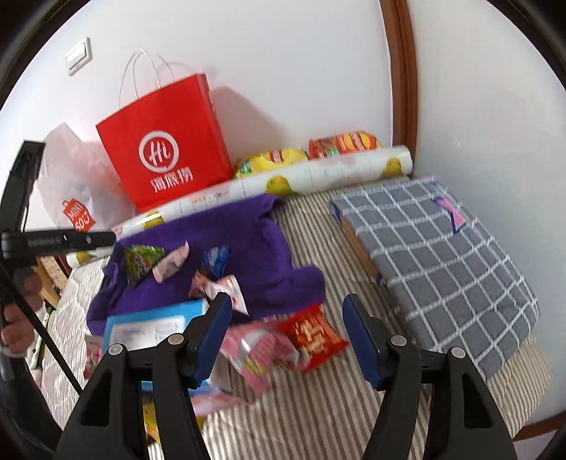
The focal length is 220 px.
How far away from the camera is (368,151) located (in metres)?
0.403

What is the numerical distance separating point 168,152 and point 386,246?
0.395 m

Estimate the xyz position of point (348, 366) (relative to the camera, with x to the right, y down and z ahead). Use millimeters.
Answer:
(63, 129, 191)

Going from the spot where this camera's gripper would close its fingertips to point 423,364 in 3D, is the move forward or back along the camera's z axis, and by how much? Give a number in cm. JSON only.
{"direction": "back", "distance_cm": 6.9}

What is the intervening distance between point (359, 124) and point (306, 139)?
0.513 ft

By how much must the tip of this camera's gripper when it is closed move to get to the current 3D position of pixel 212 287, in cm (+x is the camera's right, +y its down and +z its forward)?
(-8.3, 1.4, 9.5)

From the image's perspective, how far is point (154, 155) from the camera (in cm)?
33.6

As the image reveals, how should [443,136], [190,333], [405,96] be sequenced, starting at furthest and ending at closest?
[405,96] → [443,136] → [190,333]

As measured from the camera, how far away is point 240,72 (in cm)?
37.2

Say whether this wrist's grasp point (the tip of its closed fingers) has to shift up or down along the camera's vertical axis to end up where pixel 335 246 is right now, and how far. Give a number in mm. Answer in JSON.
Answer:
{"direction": "up", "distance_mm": 28}

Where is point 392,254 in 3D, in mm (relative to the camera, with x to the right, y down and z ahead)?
(126, 17, 240)

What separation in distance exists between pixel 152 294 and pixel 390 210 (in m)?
0.393

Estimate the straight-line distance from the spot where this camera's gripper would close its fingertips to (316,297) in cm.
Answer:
12.4

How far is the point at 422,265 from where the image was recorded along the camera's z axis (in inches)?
9.05

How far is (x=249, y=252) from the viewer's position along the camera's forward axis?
0.323 m

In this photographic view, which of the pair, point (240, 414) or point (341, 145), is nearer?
point (240, 414)

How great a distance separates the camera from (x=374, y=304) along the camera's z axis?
23.9 centimetres

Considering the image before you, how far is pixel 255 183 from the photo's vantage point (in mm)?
376

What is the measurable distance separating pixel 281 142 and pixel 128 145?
0.355 m

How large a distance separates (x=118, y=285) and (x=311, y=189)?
1.316 ft

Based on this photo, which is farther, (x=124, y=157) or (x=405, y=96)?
(x=405, y=96)

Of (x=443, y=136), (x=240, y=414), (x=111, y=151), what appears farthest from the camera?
(x=443, y=136)

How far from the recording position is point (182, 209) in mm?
367

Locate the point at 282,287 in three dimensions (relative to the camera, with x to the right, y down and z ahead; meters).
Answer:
(-0.005, 0.050, 0.234)

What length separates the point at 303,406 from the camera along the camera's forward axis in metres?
0.167

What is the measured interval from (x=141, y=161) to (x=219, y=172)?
0.544ft

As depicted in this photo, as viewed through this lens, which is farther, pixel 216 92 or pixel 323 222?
pixel 216 92
